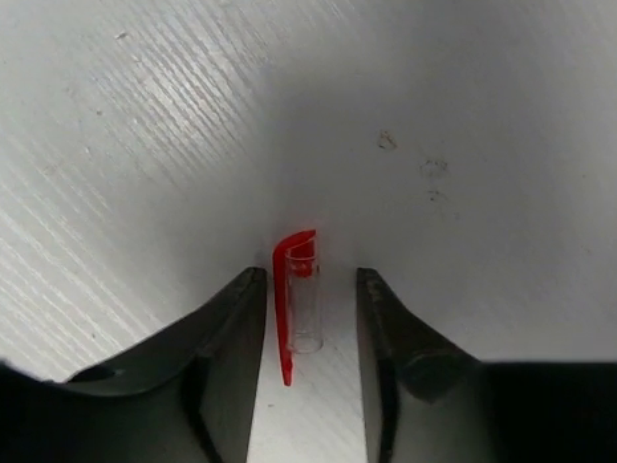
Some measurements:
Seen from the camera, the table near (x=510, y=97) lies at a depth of 0.131 metres.
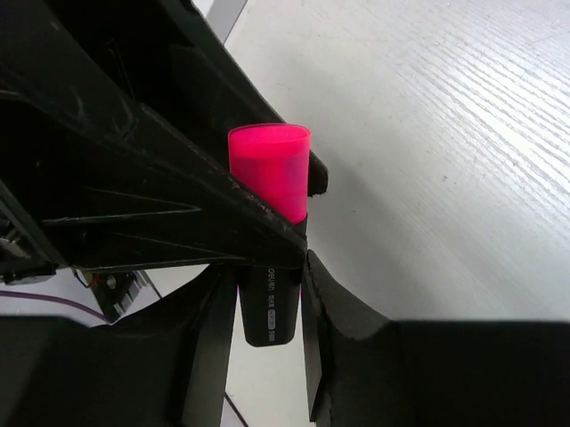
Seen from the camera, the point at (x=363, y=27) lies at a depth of 0.296 metres.
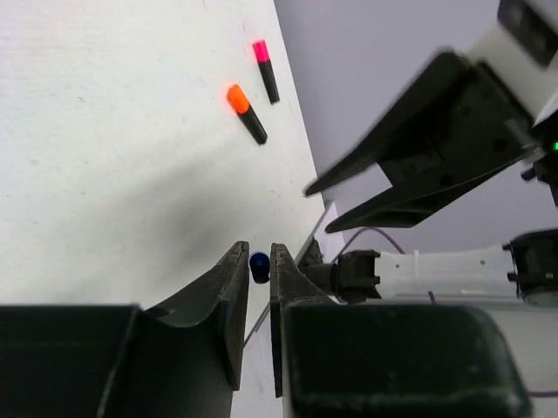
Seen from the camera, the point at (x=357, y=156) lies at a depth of 0.223 metres.
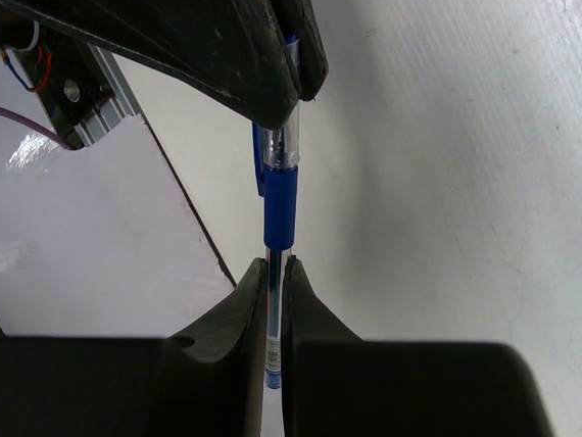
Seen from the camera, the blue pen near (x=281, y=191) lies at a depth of 0.125 metres.
